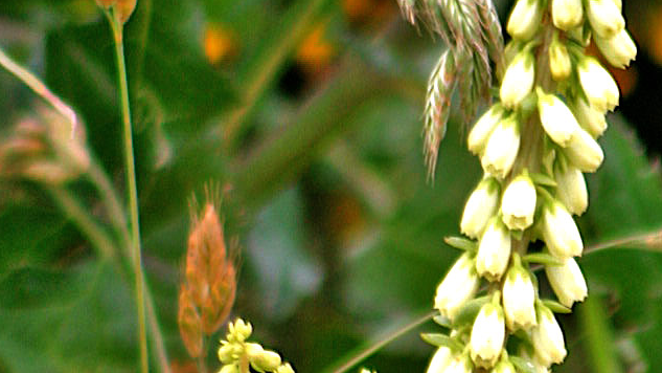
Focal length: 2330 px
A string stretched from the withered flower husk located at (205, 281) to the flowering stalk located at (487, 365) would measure 60 mm.
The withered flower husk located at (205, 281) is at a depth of 341 mm.
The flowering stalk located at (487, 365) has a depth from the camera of 301 mm.
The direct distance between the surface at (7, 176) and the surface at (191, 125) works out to 39 mm.
